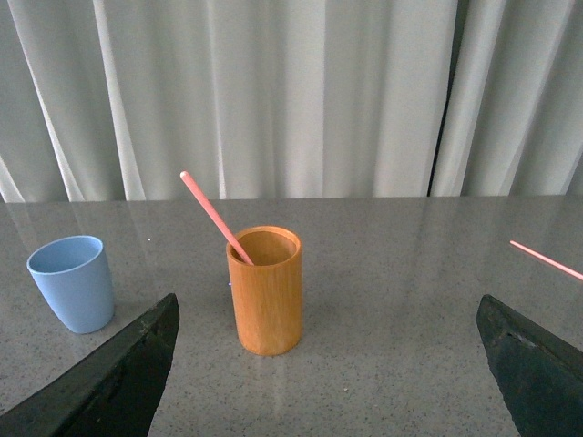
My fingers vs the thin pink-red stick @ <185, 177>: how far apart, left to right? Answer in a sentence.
The lateral move that lines the hand up with the thin pink-red stick @ <185, 177> is 0.103m to the left.
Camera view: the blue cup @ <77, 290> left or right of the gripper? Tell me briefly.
The blue cup @ <77, 290> lies to the gripper's left.
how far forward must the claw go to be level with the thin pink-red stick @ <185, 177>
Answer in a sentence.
The forward offset of the thin pink-red stick @ <185, 177> from the gripper's fingertips along the gripper's axis is 0.222m.
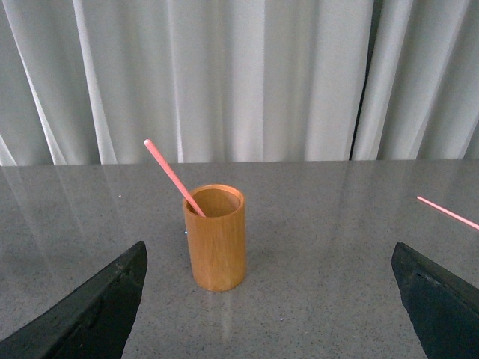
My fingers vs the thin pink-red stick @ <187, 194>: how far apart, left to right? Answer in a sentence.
The lateral move that lines the hand up with the thin pink-red stick @ <187, 194> is 0.074m to the left.
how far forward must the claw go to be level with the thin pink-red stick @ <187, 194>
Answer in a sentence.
The forward offset of the thin pink-red stick @ <187, 194> from the gripper's fingertips along the gripper's axis is 0.239m.
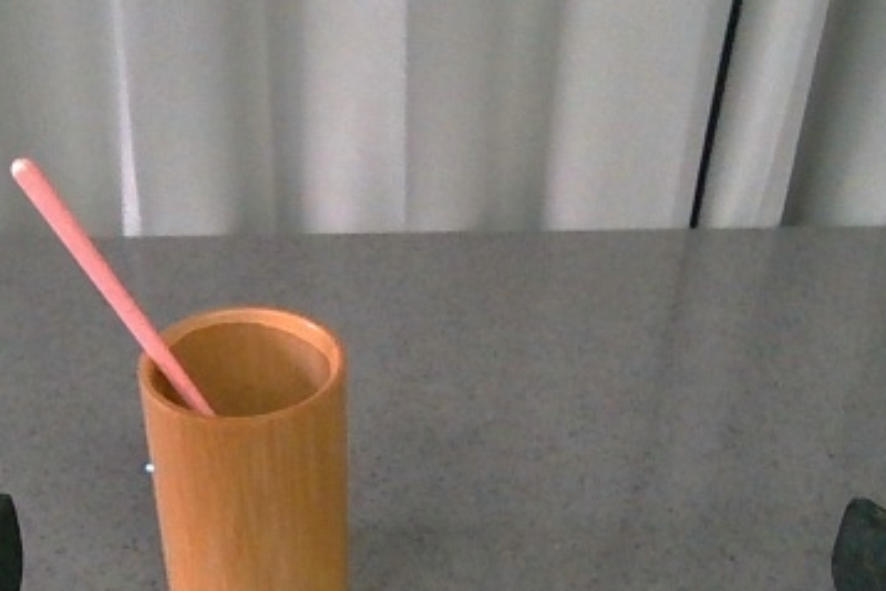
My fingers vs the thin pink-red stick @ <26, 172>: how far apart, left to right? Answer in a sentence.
The lateral move that lines the hand up with the thin pink-red stick @ <26, 172> is 0.104m to the left.
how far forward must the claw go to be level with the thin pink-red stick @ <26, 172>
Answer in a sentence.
The forward offset of the thin pink-red stick @ <26, 172> from the gripper's fingertips along the gripper's axis is 0.213m.
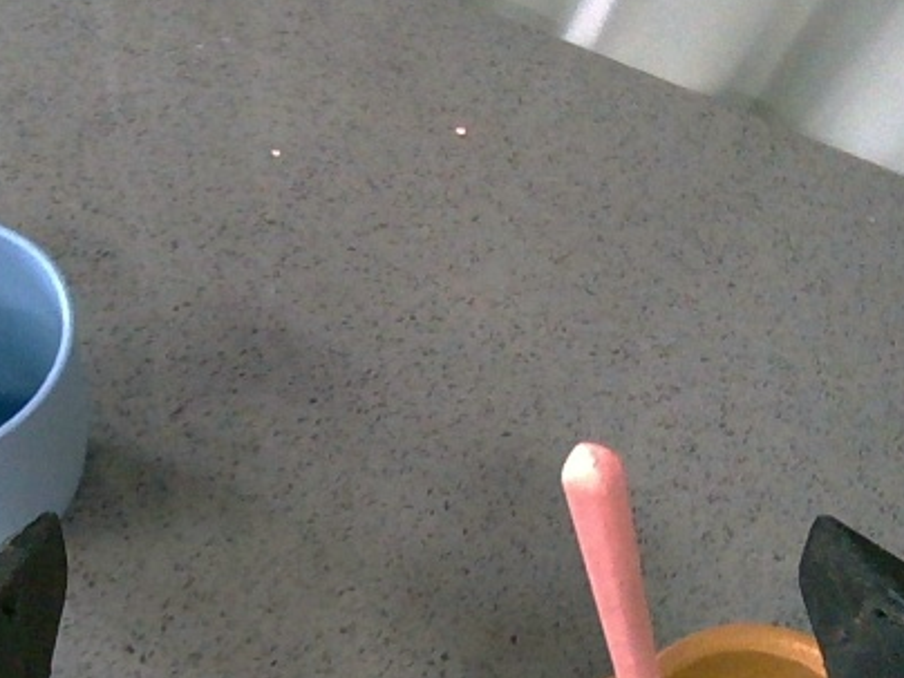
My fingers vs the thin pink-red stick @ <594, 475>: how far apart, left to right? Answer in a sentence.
The lateral move that lines the hand up with the thin pink-red stick @ <594, 475> is 0.028m to the right.
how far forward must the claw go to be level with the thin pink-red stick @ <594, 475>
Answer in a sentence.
The forward offset of the thin pink-red stick @ <594, 475> from the gripper's fingertips along the gripper's axis is 0.025m.
